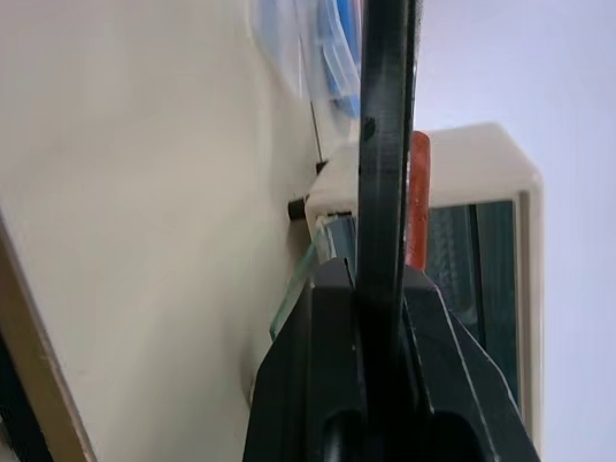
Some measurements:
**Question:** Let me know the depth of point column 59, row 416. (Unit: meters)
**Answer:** approximately 0.14 m

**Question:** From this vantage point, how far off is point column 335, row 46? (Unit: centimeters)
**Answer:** approximately 36 cm

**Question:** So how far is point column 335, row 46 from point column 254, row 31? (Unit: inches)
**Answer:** approximately 3 in

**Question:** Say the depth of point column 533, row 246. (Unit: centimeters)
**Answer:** approximately 33 cm

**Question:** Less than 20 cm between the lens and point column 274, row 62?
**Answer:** no

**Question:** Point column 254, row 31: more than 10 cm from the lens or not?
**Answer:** yes

